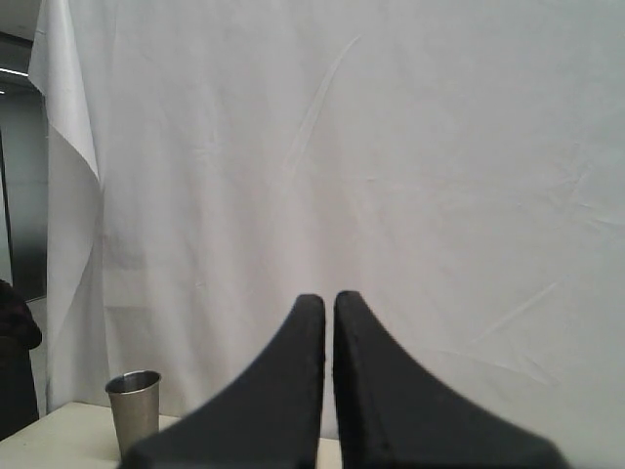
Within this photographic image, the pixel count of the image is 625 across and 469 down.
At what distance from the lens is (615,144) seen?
2.261 feet

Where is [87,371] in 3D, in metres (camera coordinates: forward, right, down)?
(1.015, -0.468, 0.325)

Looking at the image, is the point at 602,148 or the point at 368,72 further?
the point at 368,72

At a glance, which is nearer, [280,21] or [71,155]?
[280,21]

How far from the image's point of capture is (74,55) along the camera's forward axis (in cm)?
92.0

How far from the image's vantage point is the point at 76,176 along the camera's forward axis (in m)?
0.952

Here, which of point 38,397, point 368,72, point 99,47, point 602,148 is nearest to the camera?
point 602,148

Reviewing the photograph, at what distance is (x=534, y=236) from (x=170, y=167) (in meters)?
0.635

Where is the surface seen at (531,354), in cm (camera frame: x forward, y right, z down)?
(74.2, 33.7, 21.0)

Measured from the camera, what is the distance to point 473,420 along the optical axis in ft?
0.204

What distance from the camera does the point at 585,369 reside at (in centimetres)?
71.8

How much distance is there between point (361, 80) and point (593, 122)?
0.346m

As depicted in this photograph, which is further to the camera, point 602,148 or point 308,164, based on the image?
point 308,164

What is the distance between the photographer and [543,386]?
2.425 ft

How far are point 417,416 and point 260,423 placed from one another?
0.020 meters

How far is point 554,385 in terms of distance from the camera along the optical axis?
0.734 m

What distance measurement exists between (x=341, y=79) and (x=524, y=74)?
0.915ft

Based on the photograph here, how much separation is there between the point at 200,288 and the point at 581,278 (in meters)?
0.636

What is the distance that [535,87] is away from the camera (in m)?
0.716

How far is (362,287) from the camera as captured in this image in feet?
2.675

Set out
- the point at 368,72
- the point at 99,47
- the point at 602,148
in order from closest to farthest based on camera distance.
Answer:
1. the point at 602,148
2. the point at 368,72
3. the point at 99,47

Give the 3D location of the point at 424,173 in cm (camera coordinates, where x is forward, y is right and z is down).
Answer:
(77.3, 18.1, -6.9)

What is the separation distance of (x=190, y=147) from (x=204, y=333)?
0.350 m
